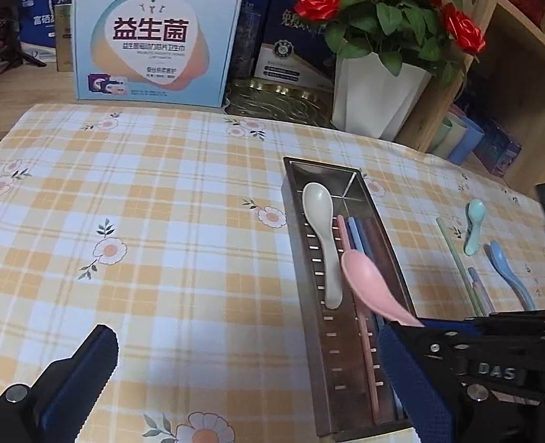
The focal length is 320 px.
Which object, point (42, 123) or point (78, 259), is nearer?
point (78, 259)

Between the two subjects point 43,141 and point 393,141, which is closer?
point 43,141

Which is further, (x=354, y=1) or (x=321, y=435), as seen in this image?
(x=354, y=1)

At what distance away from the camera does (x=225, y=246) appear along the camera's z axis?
0.300m

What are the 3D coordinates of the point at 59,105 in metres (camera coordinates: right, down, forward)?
(-0.335, -0.190, 0.408)

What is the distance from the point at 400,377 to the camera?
0.293ft

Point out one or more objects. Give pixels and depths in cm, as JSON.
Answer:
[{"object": "pink spoon", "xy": [367, 284], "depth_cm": 23.6}, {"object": "tray", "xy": [312, 323], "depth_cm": 23.5}]

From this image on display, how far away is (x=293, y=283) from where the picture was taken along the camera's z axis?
0.952ft

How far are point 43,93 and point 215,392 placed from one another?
0.618 m

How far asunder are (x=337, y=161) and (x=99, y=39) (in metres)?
0.432

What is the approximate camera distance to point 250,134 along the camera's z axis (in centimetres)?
45.4

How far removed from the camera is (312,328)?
0.235 metres

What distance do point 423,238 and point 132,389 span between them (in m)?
0.374

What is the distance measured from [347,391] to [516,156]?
826 mm

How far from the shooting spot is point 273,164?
414 millimetres

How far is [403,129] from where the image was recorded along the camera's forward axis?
574mm

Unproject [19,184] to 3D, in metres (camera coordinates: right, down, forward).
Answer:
(-0.284, -0.046, 0.280)

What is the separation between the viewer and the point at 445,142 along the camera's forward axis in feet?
1.978
